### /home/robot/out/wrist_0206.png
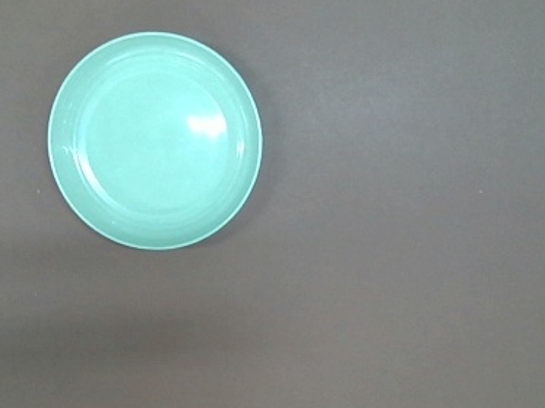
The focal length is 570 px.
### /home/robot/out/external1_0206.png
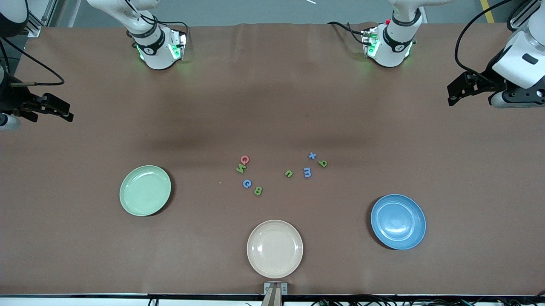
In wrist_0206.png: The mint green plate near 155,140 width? 19.9 cm
